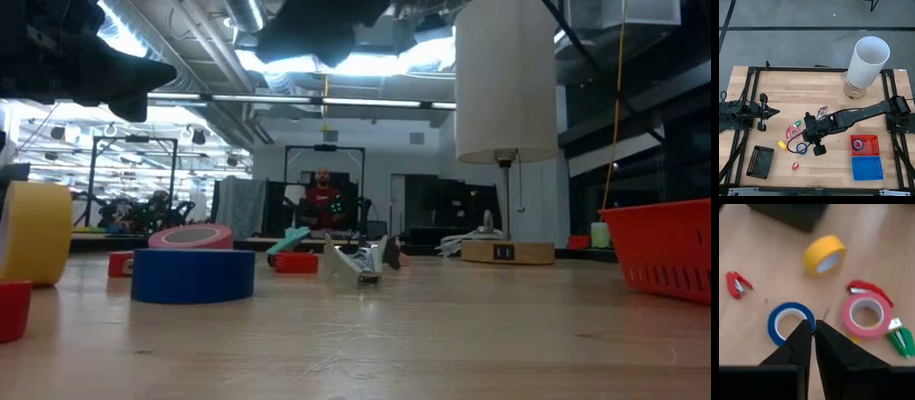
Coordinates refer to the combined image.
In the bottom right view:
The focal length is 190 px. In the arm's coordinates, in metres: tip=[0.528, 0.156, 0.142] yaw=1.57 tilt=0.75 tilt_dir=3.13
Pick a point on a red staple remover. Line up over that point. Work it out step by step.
Red staple remover: pixel (738, 284)
Where the gripper would land: (803, 354)
Offset right in the picture ≈ -0.094 m
Offset up in the picture ≈ 0.093 m
Picture right, in the arm's axes = (cos(yaw), sin(yaw)) = (cos(1.57), sin(1.57)) = (0.001, 1.000)
Picture up, in the arm's axes = (-sin(yaw), cos(yaw)) = (-1.000, 0.001)
Move = offset right × picture right + offset up × picture up = -0.094 × (0.001, 1.000) + 0.093 × (-1.000, 0.001) = (-0.093, -0.094) m
Goal = tip + move = (0.528, 0.156) + (-0.093, -0.094) = (0.435, 0.062) m
Distance to move = √((-0.093)² + (-0.094)²) = 0.132 m
Already lined up (within 0.02 m)? 0.132 ≥ 0.02, so no
